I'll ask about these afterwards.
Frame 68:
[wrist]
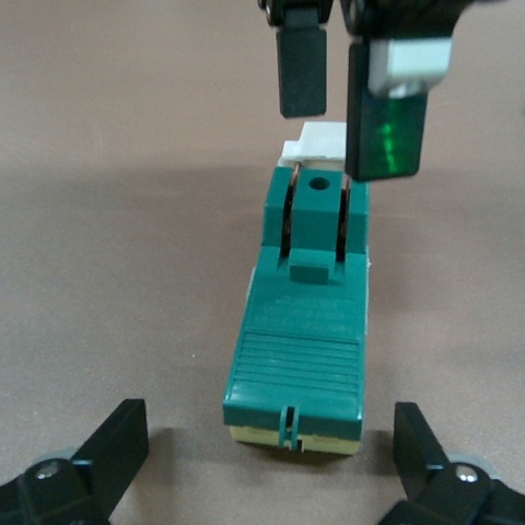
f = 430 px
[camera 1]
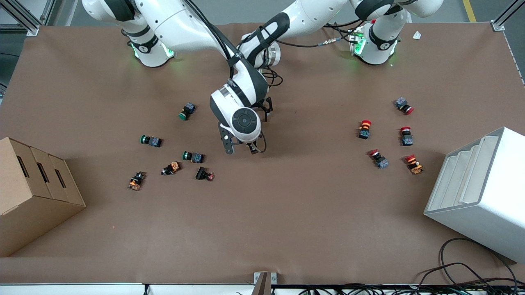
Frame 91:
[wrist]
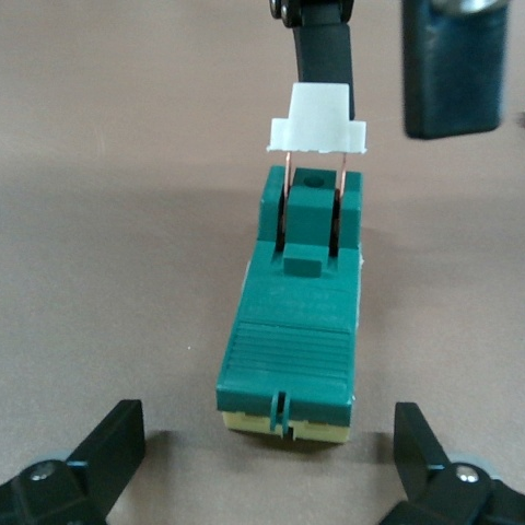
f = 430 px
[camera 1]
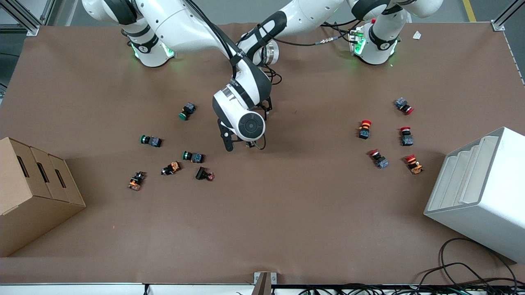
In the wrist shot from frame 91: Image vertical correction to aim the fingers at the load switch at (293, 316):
up
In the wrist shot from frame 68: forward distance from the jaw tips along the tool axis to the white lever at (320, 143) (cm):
3.8
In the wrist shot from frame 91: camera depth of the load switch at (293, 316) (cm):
15.2
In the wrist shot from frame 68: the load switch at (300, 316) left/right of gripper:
right
